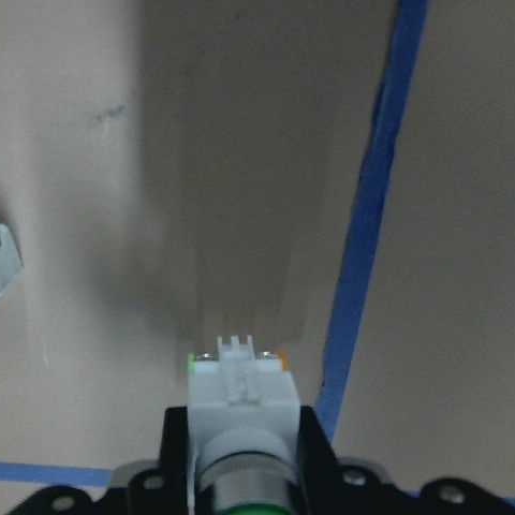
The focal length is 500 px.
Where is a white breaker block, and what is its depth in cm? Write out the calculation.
Position in the image: (245, 407)
Opposite edges: (188, 407), (300, 401)
Span in the image = sqrt((300 - 188)^2 + (407 - 401)^2) = 112 px
Real span ≈ 3.0 cm
Distance = focal length * real span / span in the image = 500 * 3.0 / 112 = 13.4 cm
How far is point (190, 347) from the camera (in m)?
0.184
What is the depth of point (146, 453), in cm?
20.3
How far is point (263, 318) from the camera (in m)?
0.179
